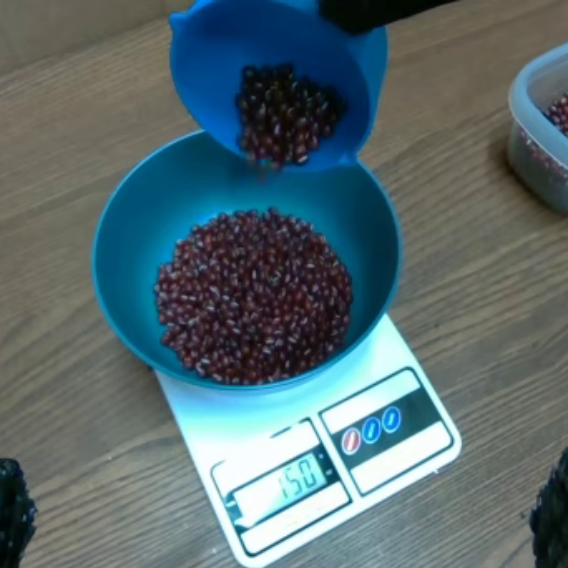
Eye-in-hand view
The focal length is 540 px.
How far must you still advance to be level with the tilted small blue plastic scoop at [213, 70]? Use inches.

7.0

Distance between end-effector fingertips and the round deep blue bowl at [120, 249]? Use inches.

9.8

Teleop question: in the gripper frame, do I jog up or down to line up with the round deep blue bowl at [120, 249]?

down

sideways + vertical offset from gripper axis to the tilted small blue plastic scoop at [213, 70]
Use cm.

3.4 left, then 5.9 up

